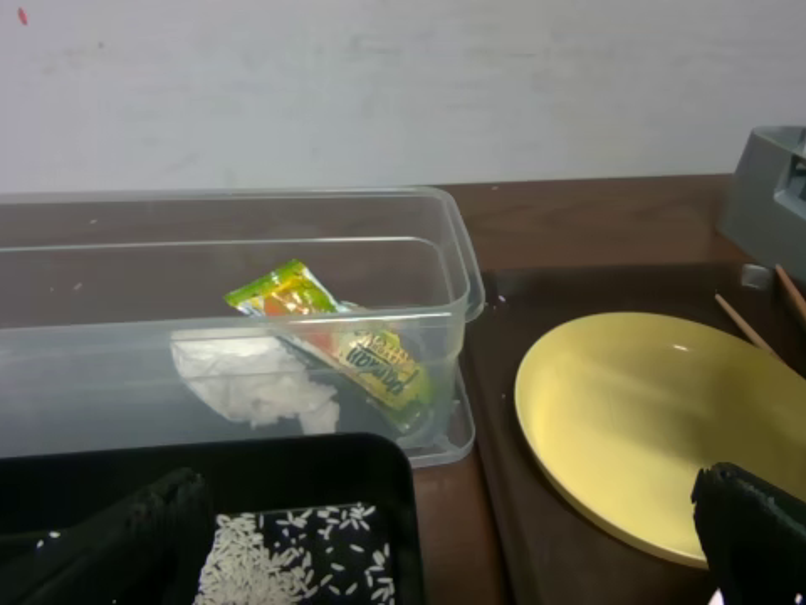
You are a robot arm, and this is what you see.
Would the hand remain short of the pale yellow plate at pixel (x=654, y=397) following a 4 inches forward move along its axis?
Yes.
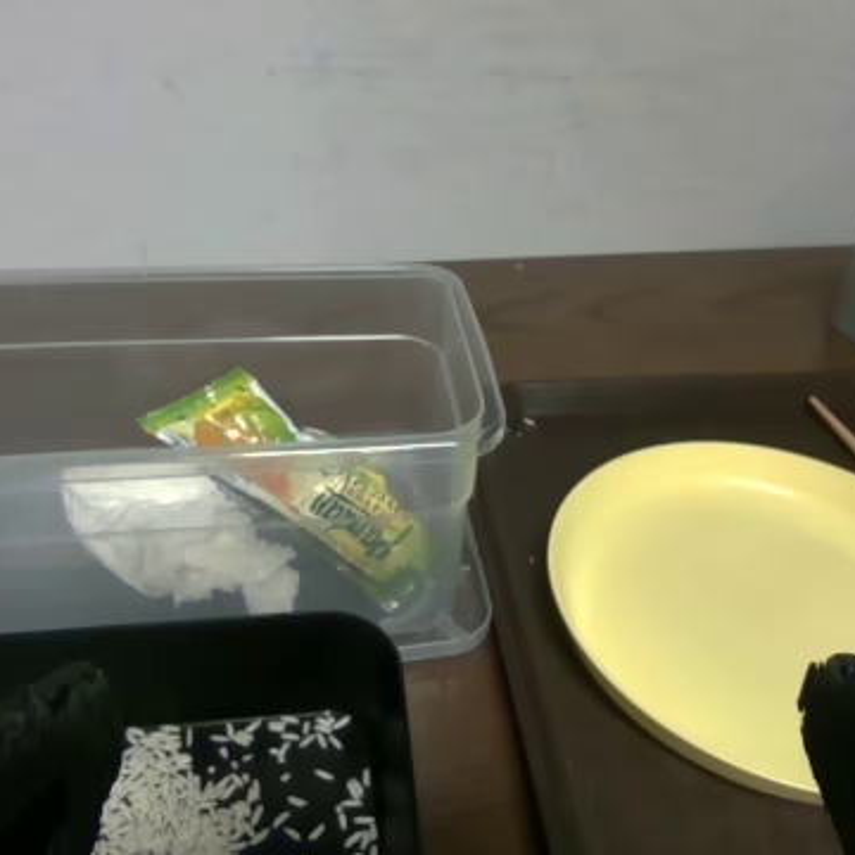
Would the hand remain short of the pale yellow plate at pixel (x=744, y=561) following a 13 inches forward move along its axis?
No.
